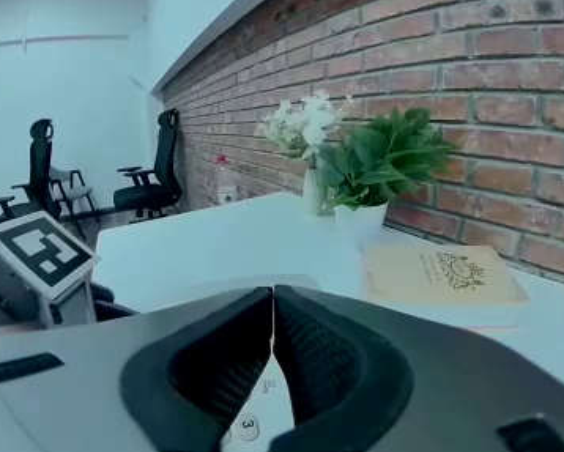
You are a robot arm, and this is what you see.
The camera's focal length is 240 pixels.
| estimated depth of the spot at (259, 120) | 0.867 m |
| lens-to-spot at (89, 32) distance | 1.606 m |
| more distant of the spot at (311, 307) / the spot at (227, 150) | the spot at (227, 150) |
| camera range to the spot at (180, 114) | 1.787 m |
